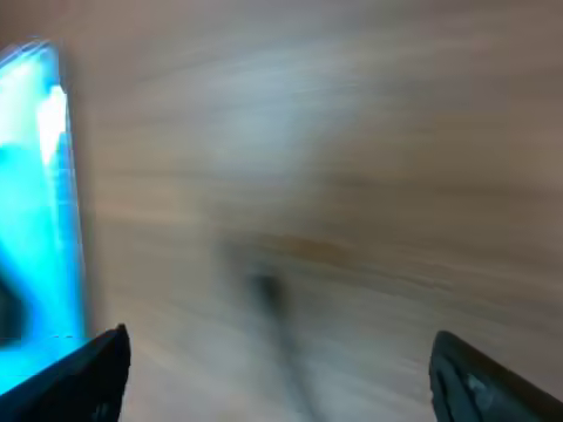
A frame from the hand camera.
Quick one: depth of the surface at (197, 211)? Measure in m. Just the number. 0.348
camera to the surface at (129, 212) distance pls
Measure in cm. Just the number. 41.2
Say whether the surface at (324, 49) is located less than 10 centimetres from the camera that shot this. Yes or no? No.
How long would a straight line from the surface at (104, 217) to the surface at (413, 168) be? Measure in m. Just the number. 0.358
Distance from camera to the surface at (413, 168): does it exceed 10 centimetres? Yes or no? Yes.
